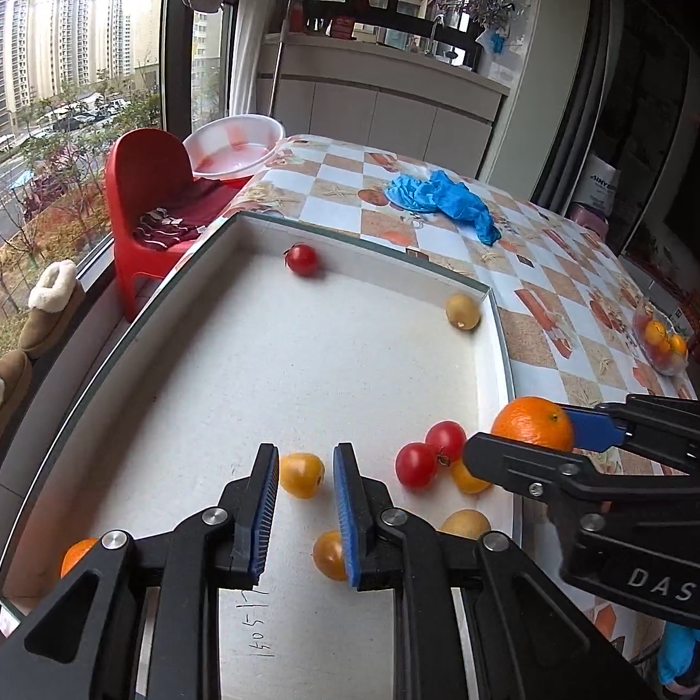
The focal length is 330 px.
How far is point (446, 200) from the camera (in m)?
0.363
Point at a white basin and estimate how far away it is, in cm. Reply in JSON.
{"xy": [235, 146], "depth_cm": 107.8}
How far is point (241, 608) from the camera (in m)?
0.112
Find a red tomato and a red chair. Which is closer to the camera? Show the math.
Red tomato: pixel (303, 259), depth: about 23.5 cm
Red chair: pixel (148, 205), depth: about 72.4 cm
Compare the depths: 23.5 < 72.4
Closer: red tomato
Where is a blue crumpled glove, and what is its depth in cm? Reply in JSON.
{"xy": [445, 200], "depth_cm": 36.4}
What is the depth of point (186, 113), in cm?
92.3
